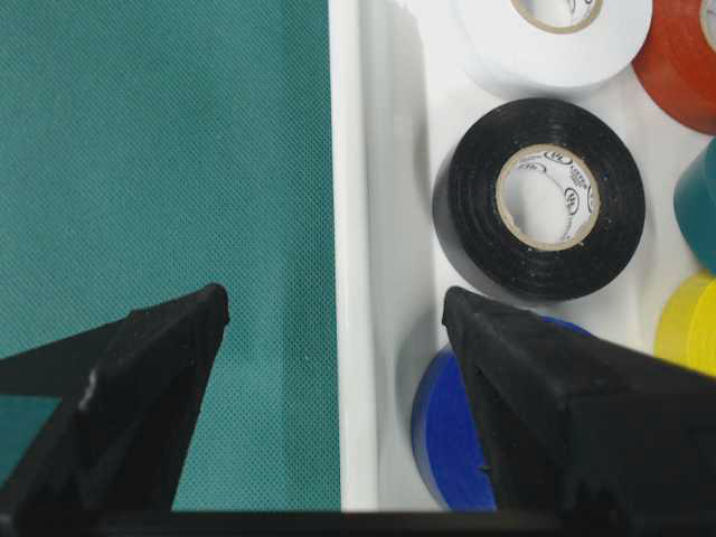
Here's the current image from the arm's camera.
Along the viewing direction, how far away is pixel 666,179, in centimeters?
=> The estimated depth of pixel 666,179 from the camera is 27.8 centimeters.
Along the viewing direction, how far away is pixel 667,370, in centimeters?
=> The estimated depth of pixel 667,370 from the camera is 9.8 centimeters.
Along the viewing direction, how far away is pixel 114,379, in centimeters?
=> The estimated depth of pixel 114,379 from the camera is 9.9 centimeters.
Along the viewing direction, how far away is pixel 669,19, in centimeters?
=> The estimated depth of pixel 669,19 from the camera is 26.8 centimeters.
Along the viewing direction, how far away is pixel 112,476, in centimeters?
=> The estimated depth of pixel 112,476 from the camera is 11.7 centimeters.
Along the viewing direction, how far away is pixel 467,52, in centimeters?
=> The estimated depth of pixel 467,52 from the camera is 26.6 centimeters.
